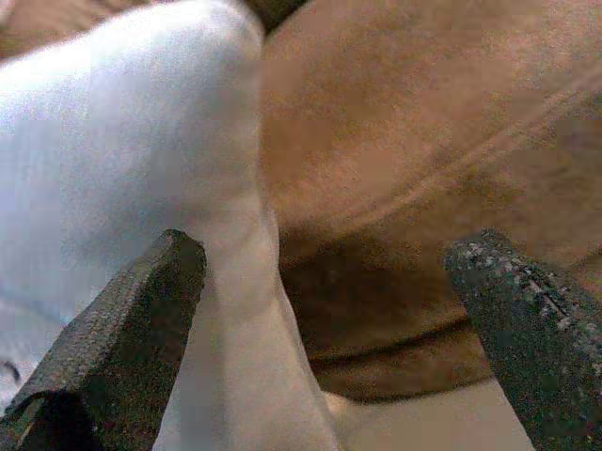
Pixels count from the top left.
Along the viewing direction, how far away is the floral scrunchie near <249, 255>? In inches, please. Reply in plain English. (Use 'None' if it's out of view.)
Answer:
None
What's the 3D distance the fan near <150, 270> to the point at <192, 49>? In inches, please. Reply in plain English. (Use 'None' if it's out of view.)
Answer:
None
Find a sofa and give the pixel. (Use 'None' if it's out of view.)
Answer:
<405, 141>
